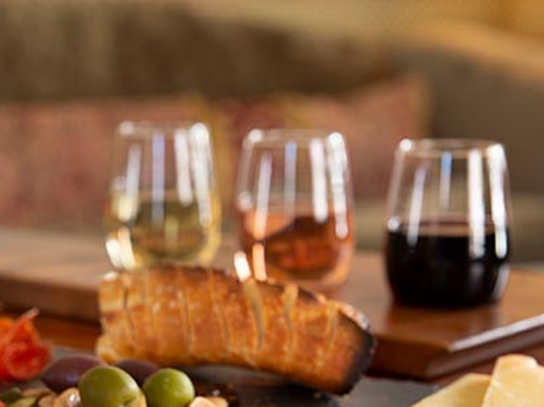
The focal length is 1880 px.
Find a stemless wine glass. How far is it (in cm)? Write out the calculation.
Position in the image: (447, 223)
Edges: (443, 306), (451, 139)
Span in pixels = √((451 - 443)² + (306 - 139)²) = 167 px
True span ≈ 10.2 cm
Depth = focal length × true span / span in pixels = 1880 × 10.2 / 167 = 114.8 cm
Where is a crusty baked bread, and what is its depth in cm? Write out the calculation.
Position in the image: (234, 325)
Edges: (100, 303), (373, 347)
Span in pixels = √((373 - 100)² + (347 - 303)²) = 277 px
True span ≈ 14.9 cm
Depth = focal length × true span / span in pixels = 1880 × 14.9 / 277 = 101.1 cm
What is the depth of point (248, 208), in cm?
120.3
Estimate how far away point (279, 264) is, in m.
1.196
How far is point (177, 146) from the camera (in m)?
1.221
